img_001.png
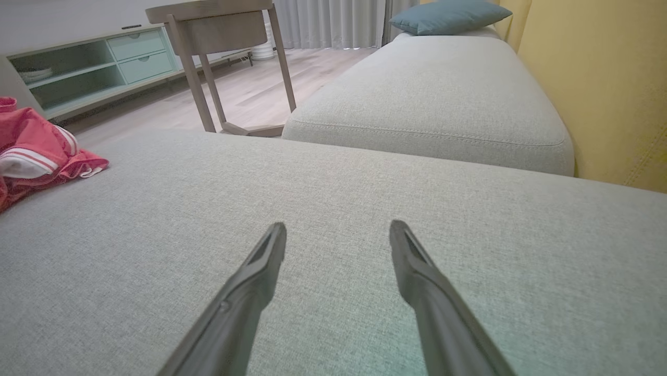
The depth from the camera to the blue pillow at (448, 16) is 1.24 m.
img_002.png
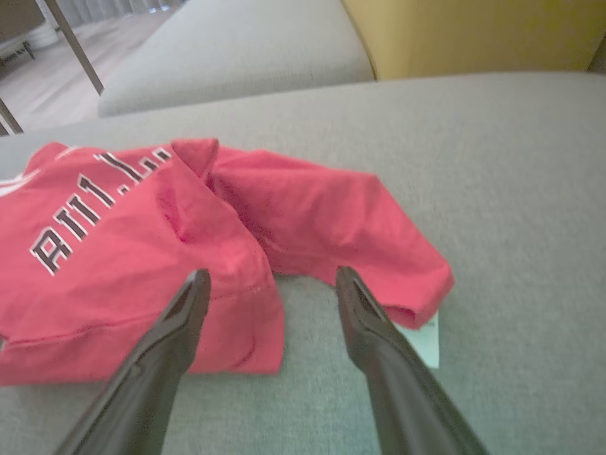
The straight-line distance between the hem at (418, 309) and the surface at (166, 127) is 0.35 m.
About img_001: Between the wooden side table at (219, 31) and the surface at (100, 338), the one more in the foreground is the surface at (100, 338).
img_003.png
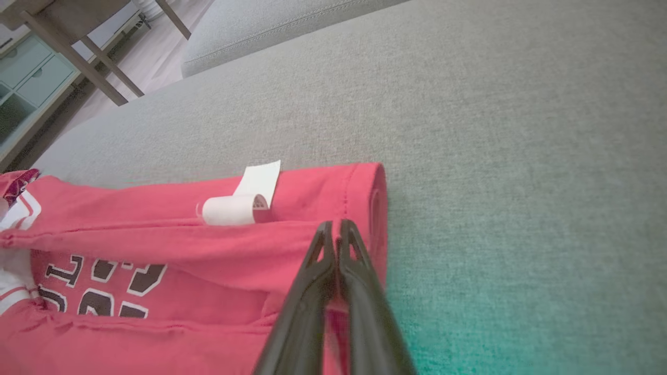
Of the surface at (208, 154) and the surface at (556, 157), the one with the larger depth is the surface at (208, 154).
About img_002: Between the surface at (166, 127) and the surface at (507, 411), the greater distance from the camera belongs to the surface at (166, 127).
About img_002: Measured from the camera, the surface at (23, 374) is 0.14 m away.
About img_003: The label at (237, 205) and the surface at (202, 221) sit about 0.03 m from each other.
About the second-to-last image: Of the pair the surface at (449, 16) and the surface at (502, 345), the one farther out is the surface at (449, 16).
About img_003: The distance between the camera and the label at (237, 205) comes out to 0.12 m.
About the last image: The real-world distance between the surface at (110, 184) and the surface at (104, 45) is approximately 2.87 m.
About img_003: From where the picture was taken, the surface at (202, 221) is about 0.14 m away.
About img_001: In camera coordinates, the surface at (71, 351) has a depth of 0.15 m.
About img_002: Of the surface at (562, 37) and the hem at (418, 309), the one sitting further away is the surface at (562, 37).
